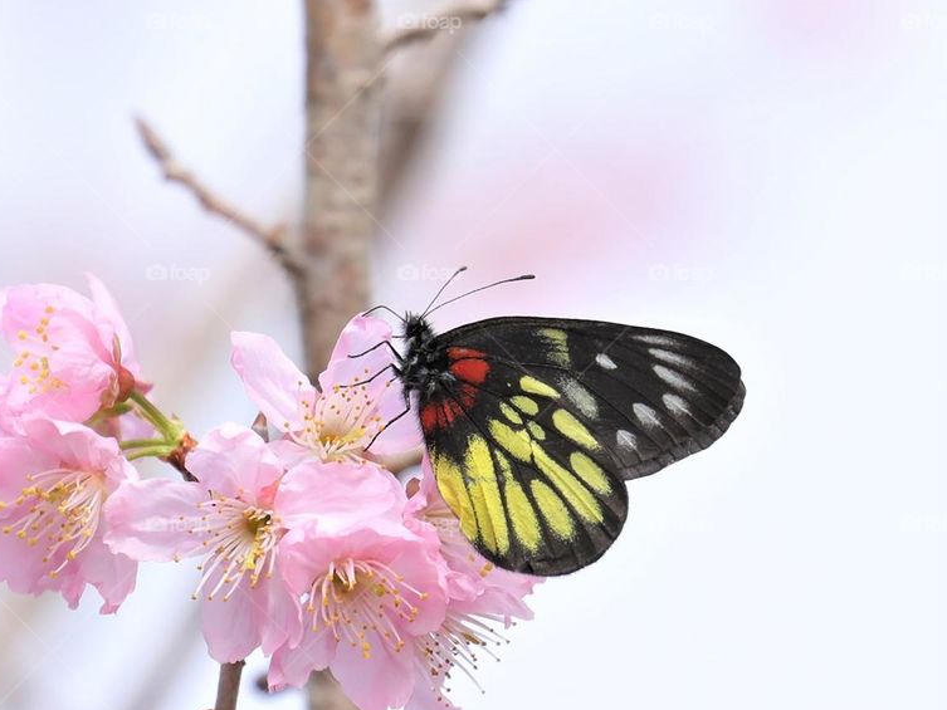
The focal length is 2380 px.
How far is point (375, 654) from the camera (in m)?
0.287
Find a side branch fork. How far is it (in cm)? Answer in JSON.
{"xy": [219, 202], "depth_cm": 36.4}
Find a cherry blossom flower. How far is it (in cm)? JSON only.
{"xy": [360, 586], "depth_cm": 27.8}
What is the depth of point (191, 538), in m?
0.277
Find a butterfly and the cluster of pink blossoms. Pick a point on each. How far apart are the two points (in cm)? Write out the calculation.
Butterfly: pixel (556, 426), depth ≈ 30.1 cm
Cluster of pink blossoms: pixel (229, 502), depth ≈ 28.0 cm
Offset across the image ≈ 4.2 cm
Depth offset = 30.1 − 28.0 = 2.1 cm
Total distance = √(offset across the image² + depth offset²) = √(4.2² + 2.1²) = 4.7 cm
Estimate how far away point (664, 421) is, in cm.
30.0
